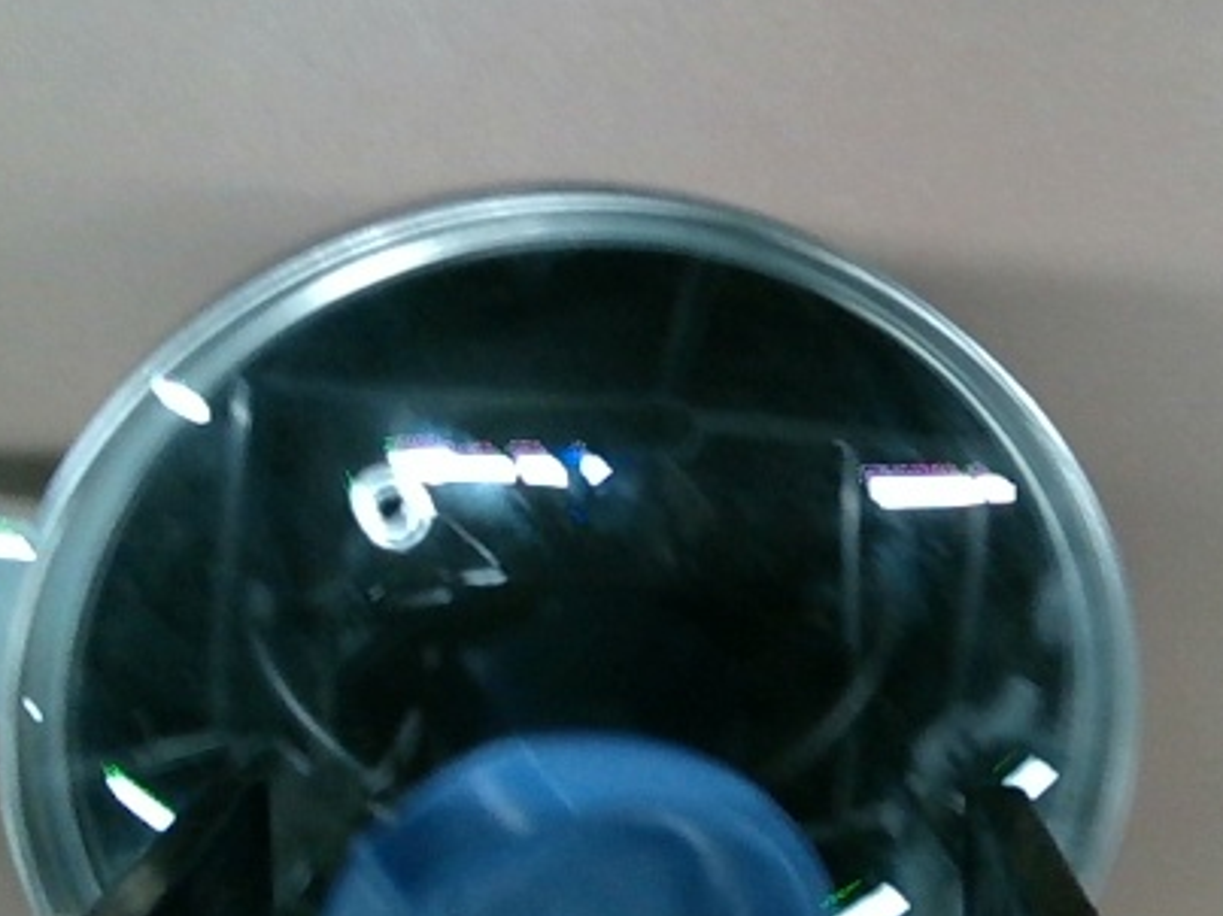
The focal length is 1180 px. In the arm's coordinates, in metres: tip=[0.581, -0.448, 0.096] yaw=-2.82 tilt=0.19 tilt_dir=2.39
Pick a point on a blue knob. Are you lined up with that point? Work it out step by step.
Blue knob: pixel (578, 911)
Where the gripper would land: (621, 806)
Offset right in the image ≈ -0.006 m
Offset up in the image ≈ 0.000 m
Image right, in the arm's axes = (cos(yaw), sin(yaw)) = (cos(-2.82), sin(-2.82)) = (-0.949, -0.316)
Image up, in the arm's axes = (-sin(yaw), cos(yaw)) = (0.316, -0.949)
Move = offset right · image right + offset up · image up = -0.006 · (-0.949, -0.316) + 0.000 · (0.316, -0.949) = (0.006, 0.002) m
Target = tip + move = (0.581, -0.448) + (0.006, 0.002) = (0.587, -0.446) m
Length of the move = √(0.006² + 0.002²) = 0.006 m
Lined up (within 0.02 m)? 0.006 < 0.02, so yes
